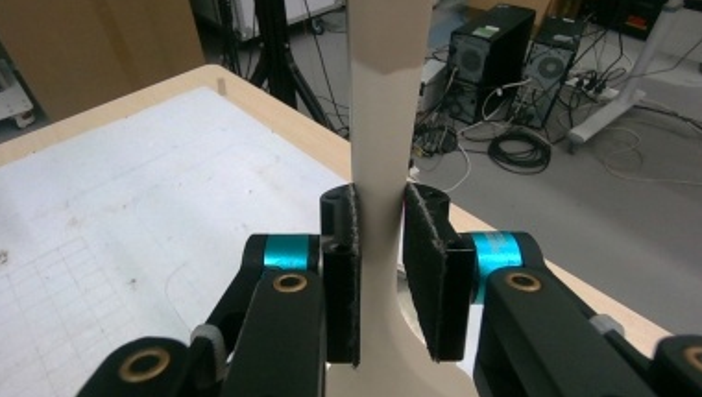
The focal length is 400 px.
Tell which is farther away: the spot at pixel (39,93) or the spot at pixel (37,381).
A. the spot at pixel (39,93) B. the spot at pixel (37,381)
A.
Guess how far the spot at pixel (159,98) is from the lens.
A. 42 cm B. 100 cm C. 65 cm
C.
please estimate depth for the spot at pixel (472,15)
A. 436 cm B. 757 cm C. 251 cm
C.
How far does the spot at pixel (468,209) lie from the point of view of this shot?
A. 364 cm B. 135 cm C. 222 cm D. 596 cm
B.
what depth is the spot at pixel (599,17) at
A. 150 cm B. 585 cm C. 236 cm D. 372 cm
C.
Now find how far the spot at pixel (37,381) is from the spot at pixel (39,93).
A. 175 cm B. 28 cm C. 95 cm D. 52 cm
A.
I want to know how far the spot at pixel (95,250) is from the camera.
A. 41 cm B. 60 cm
A.
